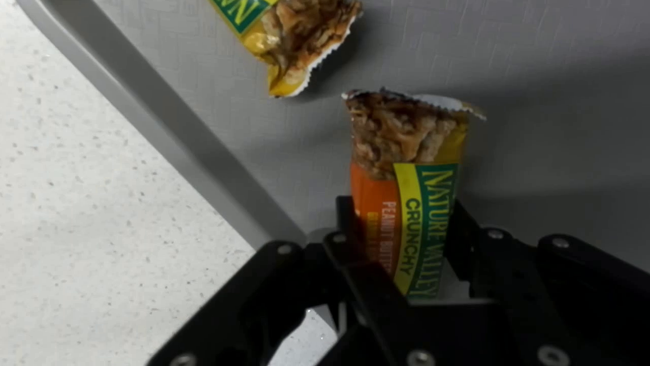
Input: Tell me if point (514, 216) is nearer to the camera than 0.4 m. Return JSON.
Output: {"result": true}
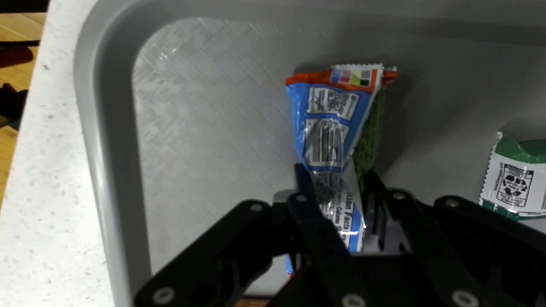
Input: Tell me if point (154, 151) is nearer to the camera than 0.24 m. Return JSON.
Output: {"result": true}
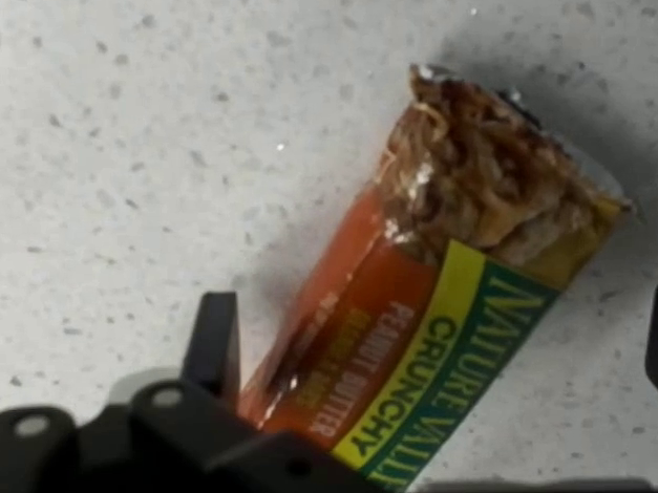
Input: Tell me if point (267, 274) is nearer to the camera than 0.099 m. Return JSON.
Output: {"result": false}
